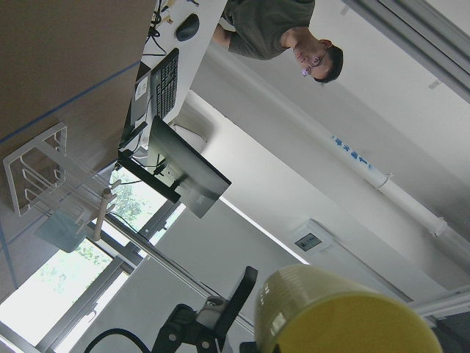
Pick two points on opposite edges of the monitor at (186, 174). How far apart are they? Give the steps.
Real span ≈ 30.8 cm
Edge pixels: (149, 140), (215, 200)
Span in the image = √((215 - 149)² + (200 - 140)²) = 89 px
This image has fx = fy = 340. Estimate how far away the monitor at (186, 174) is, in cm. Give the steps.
Distance from the camera = focal length · real span / span in the image = 340 · 30.8 / 89 = 117.7 cm
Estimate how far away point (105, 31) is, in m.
0.60
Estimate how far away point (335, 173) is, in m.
2.55
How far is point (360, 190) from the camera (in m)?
2.57
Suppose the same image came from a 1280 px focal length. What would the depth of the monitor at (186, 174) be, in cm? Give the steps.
Distance from the camera = focal length · real span / span in the image = 1280 · 30.8 / 89 = 443.0 cm
